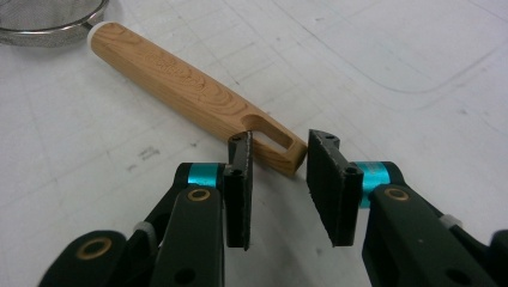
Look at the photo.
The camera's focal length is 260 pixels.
I'd like the distance from the camera to the handle at 212,105. [millimeters] Answer: 114 mm or so.
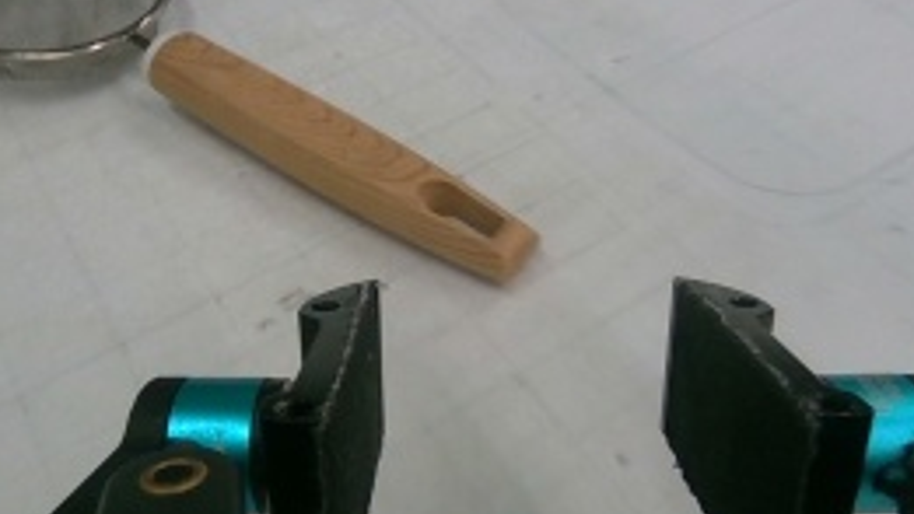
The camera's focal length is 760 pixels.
I'd like the distance from the camera to the handle at 320,148. [millimeters] Answer: 189 mm or so.
